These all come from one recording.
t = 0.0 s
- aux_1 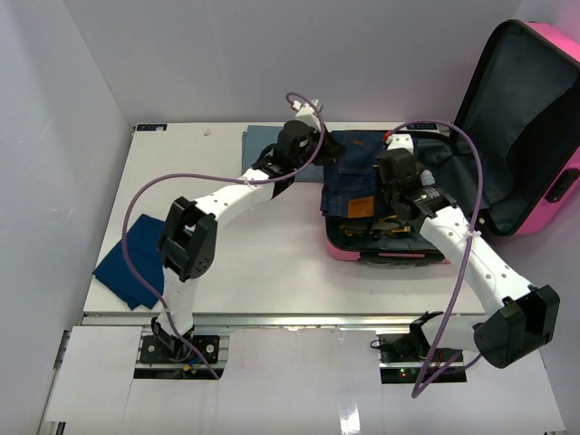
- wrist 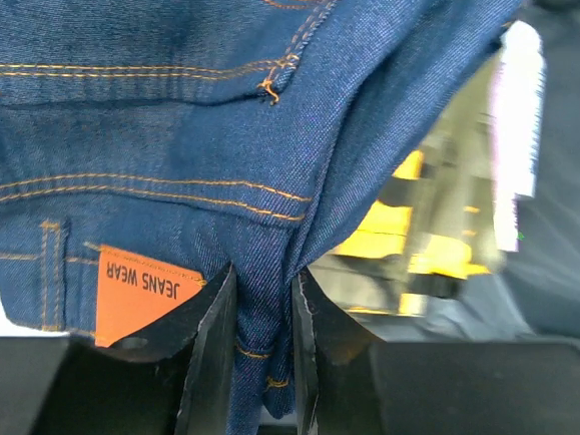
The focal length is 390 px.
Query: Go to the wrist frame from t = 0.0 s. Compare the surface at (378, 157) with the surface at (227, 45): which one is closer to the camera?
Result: the surface at (378, 157)
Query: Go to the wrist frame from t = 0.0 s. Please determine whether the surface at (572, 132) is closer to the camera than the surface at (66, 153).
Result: no
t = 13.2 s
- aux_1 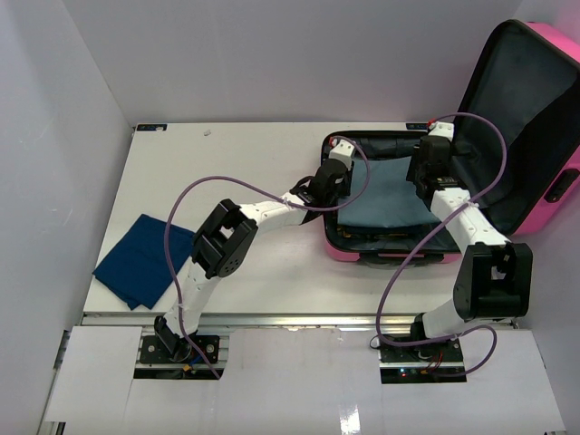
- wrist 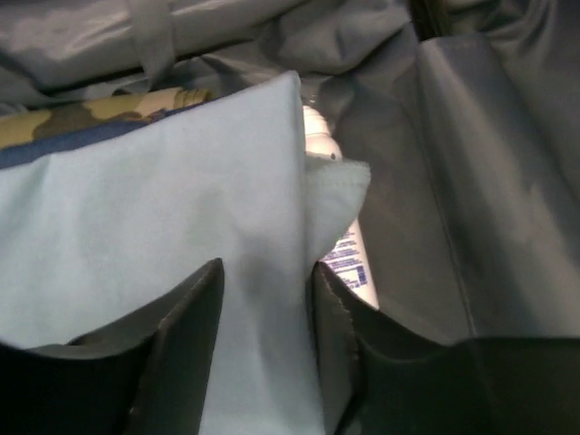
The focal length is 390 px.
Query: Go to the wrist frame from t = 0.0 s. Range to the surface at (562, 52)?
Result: ~13.5 inches
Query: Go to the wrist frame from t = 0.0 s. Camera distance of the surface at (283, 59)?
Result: ~5.7 inches
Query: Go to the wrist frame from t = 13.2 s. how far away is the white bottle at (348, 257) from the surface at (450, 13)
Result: ~6.3 inches
